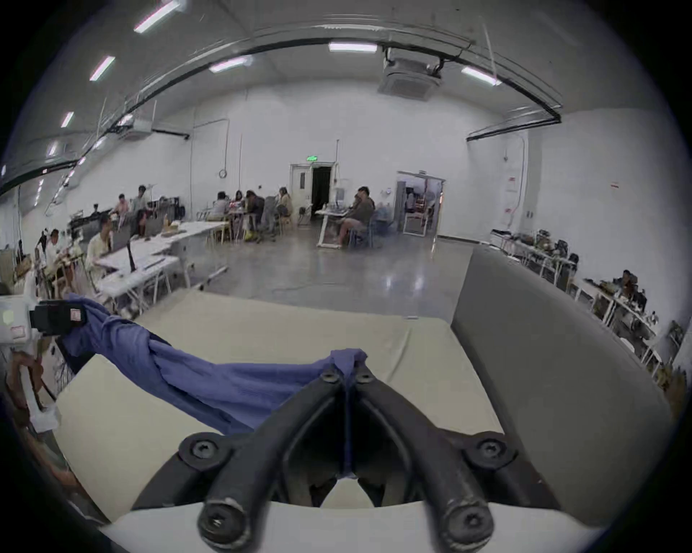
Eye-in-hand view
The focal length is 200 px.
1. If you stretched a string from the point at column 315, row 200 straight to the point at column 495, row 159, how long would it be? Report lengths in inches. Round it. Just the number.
267
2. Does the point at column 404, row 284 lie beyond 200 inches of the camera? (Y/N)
N
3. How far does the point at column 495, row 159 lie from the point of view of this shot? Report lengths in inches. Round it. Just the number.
209
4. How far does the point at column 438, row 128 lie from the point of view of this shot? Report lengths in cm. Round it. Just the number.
521
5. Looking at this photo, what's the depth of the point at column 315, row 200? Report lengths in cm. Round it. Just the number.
658
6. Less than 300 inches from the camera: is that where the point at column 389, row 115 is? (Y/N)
Y
